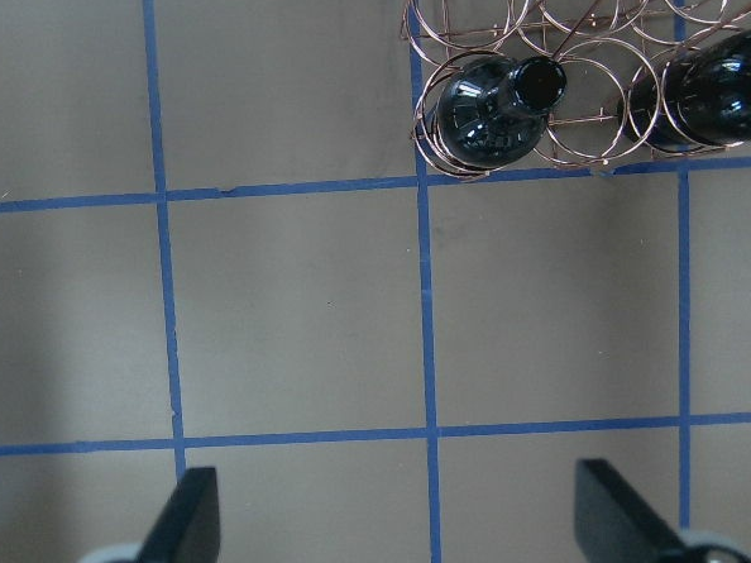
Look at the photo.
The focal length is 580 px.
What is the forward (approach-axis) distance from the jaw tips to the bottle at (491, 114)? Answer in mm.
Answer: 199 millimeters
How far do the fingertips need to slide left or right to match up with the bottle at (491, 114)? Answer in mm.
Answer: 72 millimeters right
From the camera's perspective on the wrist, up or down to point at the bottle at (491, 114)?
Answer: up
